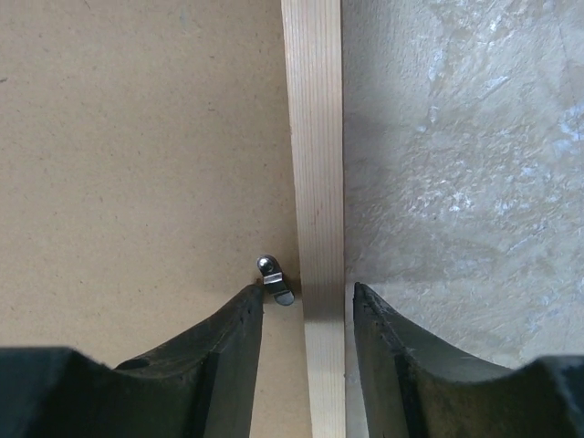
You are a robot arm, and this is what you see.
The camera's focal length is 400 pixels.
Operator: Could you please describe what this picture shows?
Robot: A black two-fingered gripper is positioned over a pale wooden strip along the edge of a brown board, with a small shiny metal piece on the board and a mottled grey surface to the right.
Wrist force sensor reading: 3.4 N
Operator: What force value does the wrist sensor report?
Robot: 3.4 N
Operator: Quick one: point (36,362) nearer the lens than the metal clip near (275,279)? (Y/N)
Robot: Y
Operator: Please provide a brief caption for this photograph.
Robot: Gripper above a wood-edged brown board
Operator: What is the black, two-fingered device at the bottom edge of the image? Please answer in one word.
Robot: Gripper
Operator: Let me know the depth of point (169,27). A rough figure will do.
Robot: Approx. 12 centimeters
